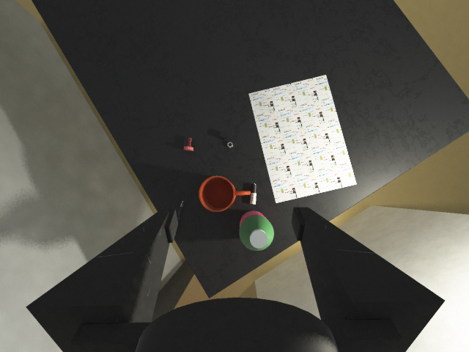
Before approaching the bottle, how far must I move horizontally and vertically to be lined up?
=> 39mm right, then 200mm down
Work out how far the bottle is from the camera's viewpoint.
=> 388mm
